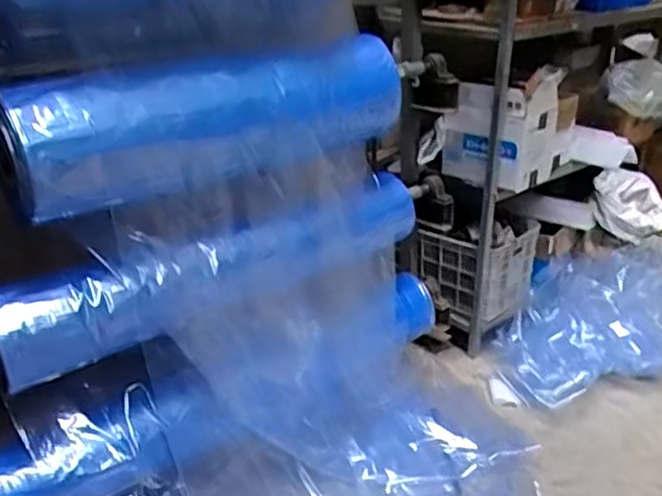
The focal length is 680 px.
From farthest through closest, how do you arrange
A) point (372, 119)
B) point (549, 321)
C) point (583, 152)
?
1. point (583, 152)
2. point (549, 321)
3. point (372, 119)

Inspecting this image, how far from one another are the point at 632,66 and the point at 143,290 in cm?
209.0

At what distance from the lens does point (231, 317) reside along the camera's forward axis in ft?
5.566

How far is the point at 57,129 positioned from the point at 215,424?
82.0 cm

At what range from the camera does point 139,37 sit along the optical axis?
1583 millimetres

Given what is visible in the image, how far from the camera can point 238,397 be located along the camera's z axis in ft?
5.741

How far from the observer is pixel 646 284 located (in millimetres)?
2569

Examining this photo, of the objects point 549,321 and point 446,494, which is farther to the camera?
point 549,321

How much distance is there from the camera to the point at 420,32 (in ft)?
7.486

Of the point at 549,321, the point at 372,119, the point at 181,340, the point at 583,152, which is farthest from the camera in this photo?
the point at 583,152

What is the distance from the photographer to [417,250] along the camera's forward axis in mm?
2525

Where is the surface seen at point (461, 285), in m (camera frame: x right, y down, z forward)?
(0.512, 0.148, 2.646)

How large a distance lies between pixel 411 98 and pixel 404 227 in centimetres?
44.4

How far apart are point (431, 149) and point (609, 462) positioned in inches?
45.85

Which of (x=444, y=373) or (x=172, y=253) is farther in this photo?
(x=444, y=373)

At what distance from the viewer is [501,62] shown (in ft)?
6.834

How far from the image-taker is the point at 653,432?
2137 mm

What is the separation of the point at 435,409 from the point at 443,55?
1119mm

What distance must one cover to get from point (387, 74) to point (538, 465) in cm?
122.5

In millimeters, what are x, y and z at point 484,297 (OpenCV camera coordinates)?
(549, 178, 2411)

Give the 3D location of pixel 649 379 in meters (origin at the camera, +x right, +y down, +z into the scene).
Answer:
(1.154, 0.477, 2.448)

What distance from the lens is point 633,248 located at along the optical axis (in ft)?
8.982
